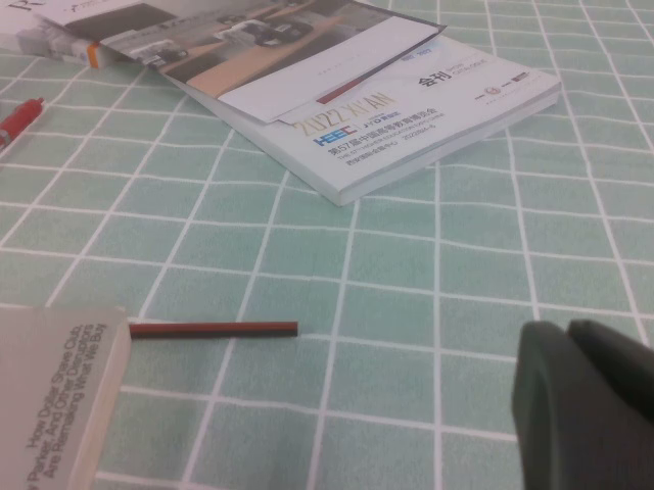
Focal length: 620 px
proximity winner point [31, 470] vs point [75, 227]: Point [31, 470].
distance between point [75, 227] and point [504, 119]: 0.288 metres.
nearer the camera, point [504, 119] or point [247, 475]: Point [247, 475].
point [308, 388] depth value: 0.268 metres.
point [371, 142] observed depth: 0.399 metres.
